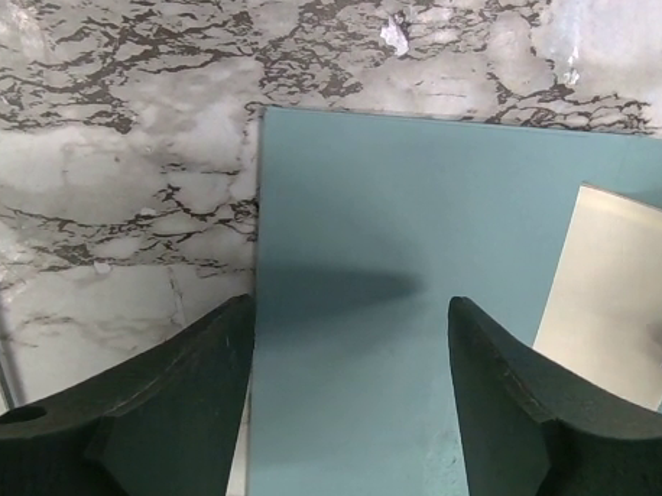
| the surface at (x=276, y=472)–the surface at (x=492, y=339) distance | 9.7 cm. |
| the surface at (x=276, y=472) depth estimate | 17.6 cm. |
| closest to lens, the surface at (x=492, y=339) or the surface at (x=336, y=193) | The surface at (x=492, y=339). |
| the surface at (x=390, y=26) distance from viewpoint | 14.0 cm. |
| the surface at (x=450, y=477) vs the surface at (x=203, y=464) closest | The surface at (x=203, y=464). |
